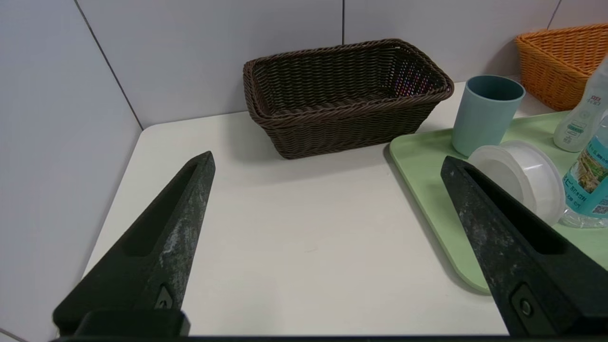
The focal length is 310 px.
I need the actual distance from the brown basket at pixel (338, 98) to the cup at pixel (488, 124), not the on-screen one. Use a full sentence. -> As the crow flies, the brown basket at pixel (338, 98) to the cup at pixel (488, 124) is 267 mm.
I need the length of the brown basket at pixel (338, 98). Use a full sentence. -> The physical length of the brown basket at pixel (338, 98) comes to roughly 293 mm.
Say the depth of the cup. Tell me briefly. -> The cup appears at a camera distance of 408 mm.
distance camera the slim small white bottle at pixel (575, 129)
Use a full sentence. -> Measured from the camera, the slim small white bottle at pixel (575, 129) is 433 mm away.
